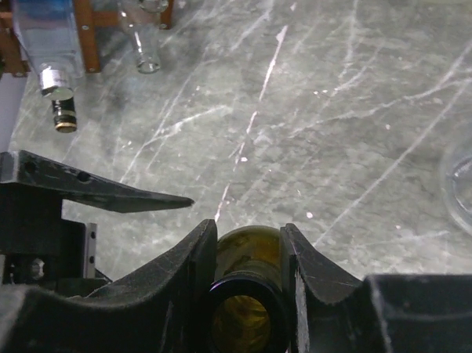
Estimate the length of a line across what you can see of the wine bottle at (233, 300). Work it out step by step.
Real size ≈ 2.6 cm
Endpoints: (200, 300), (284, 300)
Apparent size = 284 - 200 = 84 px
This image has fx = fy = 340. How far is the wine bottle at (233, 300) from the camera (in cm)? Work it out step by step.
Distance from the camera = focal length · real size / apparent size = 340 · 2.6 / 84 = 10.5 cm
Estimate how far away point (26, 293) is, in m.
0.038
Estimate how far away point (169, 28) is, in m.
0.506
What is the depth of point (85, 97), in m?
0.579
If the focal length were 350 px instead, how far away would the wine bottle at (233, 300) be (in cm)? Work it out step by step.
Distance from the camera = focal length · real size / apparent size = 350 · 2.6 / 84 = 10.8 cm
